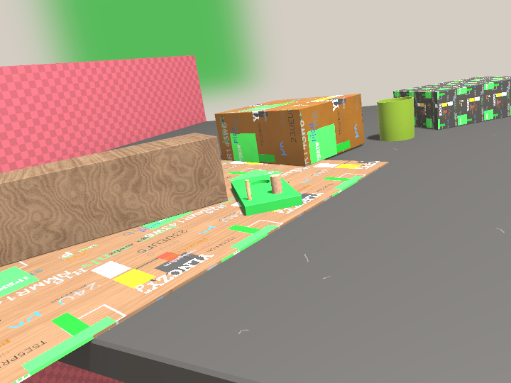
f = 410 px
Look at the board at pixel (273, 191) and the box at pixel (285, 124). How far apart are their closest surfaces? 70 mm
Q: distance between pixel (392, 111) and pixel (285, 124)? 196 mm
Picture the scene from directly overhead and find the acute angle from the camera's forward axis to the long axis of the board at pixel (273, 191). 8 deg
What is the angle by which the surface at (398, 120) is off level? 89 deg
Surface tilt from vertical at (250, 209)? 1 deg
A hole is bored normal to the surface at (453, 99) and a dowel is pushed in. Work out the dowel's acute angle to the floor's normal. 90 deg
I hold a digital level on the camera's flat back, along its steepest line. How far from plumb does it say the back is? 16 deg
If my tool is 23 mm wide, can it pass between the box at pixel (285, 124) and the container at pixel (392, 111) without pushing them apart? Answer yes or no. yes
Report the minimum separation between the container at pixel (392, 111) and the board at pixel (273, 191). 253 mm
